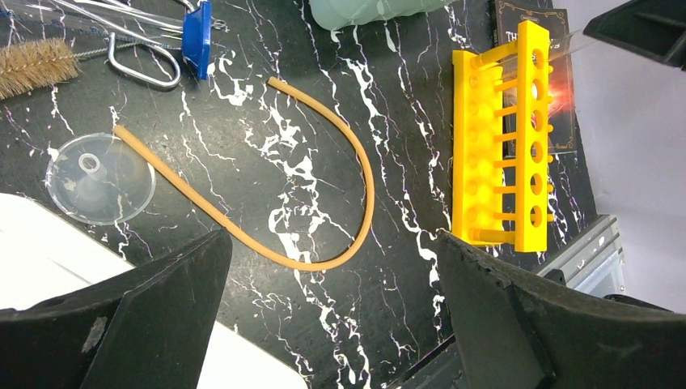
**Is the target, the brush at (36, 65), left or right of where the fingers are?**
Left.

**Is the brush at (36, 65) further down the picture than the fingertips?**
No.

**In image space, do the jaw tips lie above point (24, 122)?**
No.

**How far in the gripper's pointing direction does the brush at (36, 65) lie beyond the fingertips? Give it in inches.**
5 in.

